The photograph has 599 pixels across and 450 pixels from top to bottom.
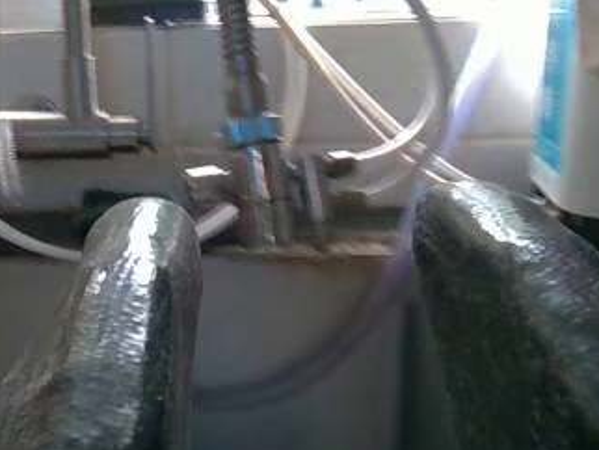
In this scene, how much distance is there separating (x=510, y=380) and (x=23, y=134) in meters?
0.43

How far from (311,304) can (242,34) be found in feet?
0.71

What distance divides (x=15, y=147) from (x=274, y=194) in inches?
8.98

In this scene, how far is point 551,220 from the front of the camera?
0.278 feet

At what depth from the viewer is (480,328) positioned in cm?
7.8

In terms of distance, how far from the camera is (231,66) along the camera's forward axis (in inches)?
11.63

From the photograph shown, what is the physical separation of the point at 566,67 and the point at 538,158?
0.06m

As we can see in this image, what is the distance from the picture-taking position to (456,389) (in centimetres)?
8.6

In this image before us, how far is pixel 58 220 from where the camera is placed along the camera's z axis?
1.539 feet

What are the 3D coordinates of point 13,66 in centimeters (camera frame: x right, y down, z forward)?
(-19.7, -11.0, 48.7)

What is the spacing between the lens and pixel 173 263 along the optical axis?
78mm

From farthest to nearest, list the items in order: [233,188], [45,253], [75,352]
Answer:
[45,253] > [233,188] > [75,352]

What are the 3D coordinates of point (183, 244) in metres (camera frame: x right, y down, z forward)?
(-0.014, 0.002, 0.086)

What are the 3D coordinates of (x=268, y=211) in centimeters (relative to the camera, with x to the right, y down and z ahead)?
(-1.3, -0.6, 29.5)

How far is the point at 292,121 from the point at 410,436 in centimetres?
20.9

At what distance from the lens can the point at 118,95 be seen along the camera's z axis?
469 millimetres

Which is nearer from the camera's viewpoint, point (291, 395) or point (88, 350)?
point (88, 350)

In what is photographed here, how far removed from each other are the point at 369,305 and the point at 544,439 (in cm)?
40.2

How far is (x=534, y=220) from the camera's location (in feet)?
0.28

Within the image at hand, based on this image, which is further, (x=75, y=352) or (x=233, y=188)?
(x=233, y=188)

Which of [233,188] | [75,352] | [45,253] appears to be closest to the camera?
[75,352]

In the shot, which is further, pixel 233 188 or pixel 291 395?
pixel 291 395

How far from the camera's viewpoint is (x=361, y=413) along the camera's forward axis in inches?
19.21
